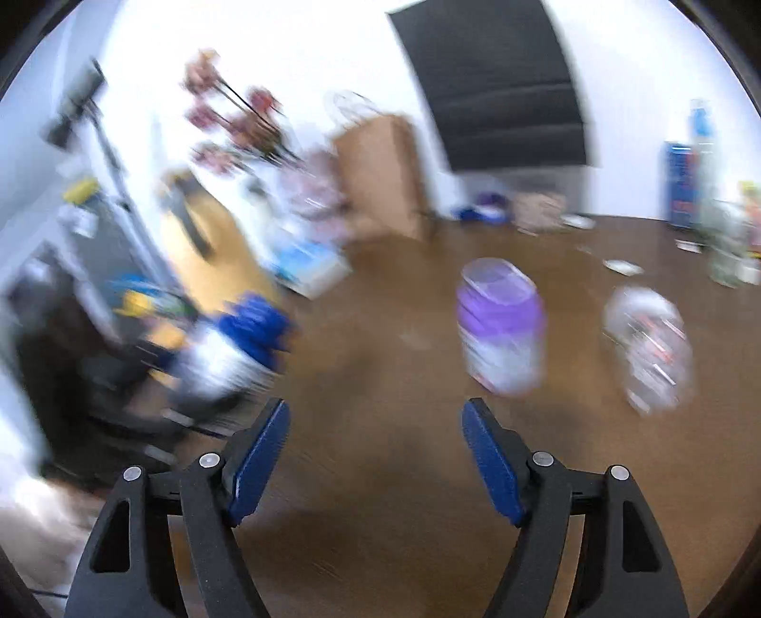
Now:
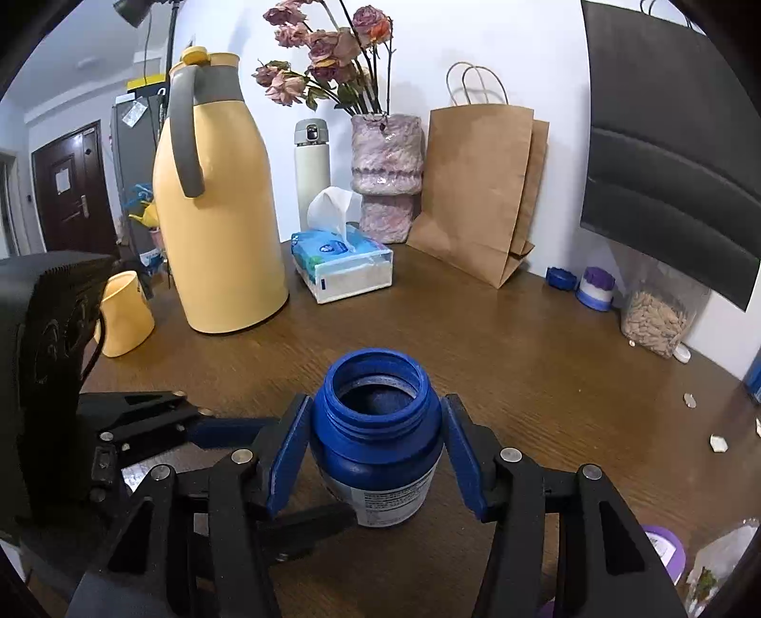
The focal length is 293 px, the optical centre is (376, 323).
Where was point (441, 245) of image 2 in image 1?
[378, 229]
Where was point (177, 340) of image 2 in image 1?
hidden
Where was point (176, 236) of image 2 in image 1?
[207, 294]
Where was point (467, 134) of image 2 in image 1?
[357, 146]
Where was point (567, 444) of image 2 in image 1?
hidden
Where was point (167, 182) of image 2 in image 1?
[189, 263]
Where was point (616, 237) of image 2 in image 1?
[475, 168]
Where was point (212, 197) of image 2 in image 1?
[221, 260]
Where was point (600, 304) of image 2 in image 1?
[500, 215]
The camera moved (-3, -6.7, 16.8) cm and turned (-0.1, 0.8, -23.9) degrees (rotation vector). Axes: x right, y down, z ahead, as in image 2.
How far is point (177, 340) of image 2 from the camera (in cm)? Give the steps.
Match in image 1: hidden, so can't triangulate
Estimated depth ≈ 28.7 cm
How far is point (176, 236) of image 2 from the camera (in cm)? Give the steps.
Match in image 1: (207, 294)
Lens distortion: too large to triangulate
Estimated depth ≈ 23.1 cm
